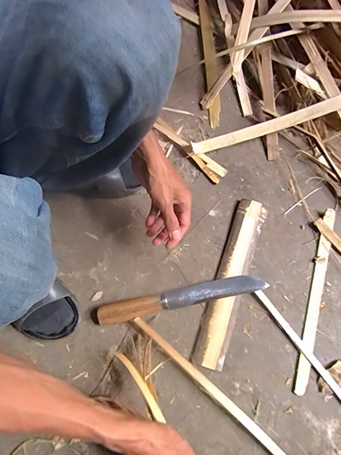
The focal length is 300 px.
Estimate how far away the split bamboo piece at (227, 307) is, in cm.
56.0
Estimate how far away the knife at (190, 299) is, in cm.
55.2
